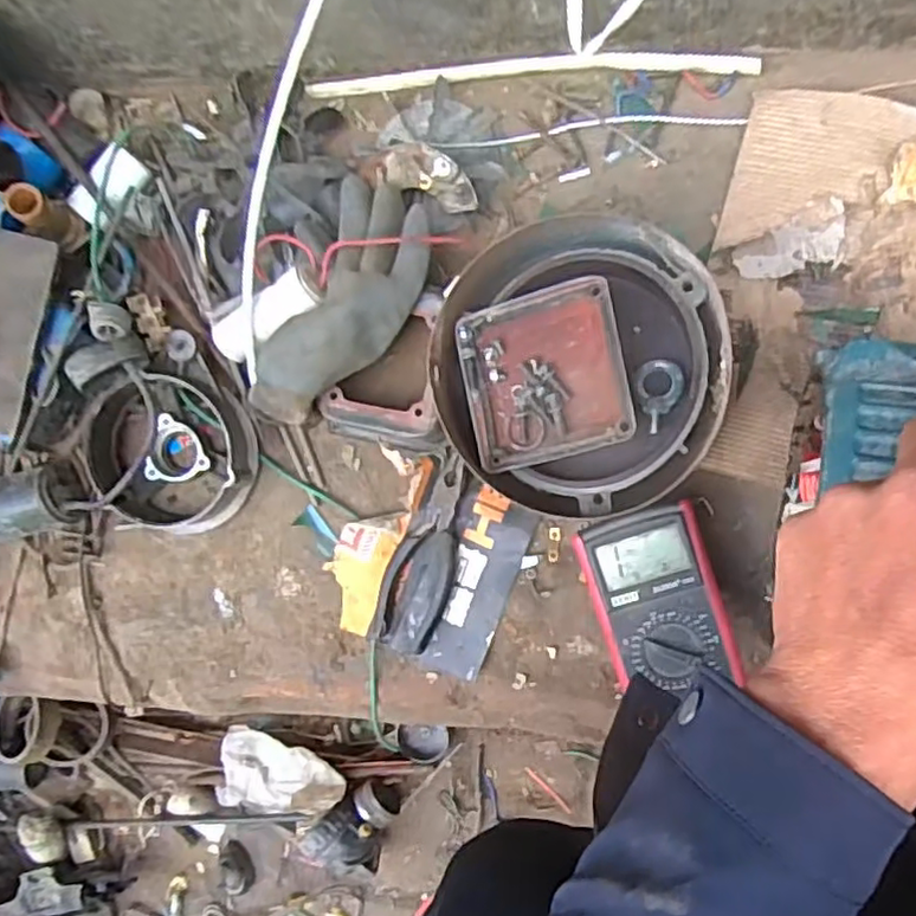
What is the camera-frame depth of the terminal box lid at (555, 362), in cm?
49.9
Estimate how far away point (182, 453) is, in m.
0.567
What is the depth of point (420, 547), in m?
0.569
